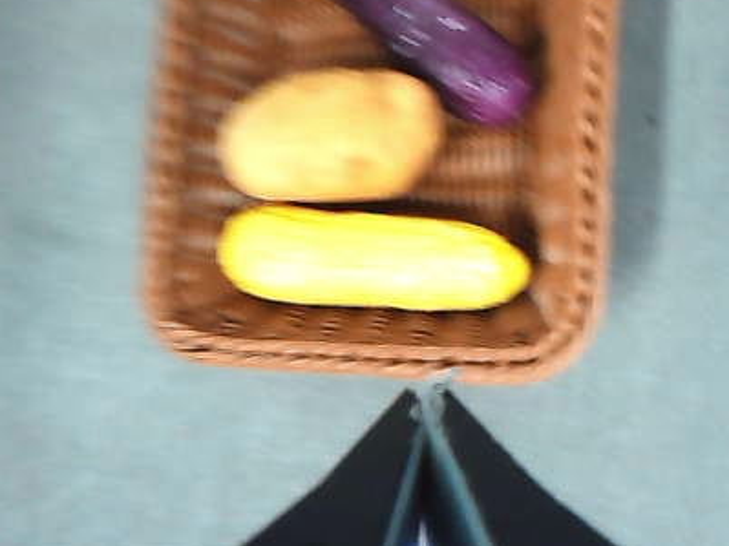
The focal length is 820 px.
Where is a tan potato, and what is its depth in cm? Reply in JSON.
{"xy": [333, 136], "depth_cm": 32.6}
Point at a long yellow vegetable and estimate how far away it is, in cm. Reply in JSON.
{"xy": [371, 260], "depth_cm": 33.8}
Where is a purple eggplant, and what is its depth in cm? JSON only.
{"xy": [413, 4], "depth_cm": 34.2}
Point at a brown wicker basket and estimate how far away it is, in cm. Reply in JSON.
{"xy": [572, 86], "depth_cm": 32.3}
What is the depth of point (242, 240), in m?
0.347
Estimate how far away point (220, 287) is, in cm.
36.8
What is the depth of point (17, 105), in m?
0.436
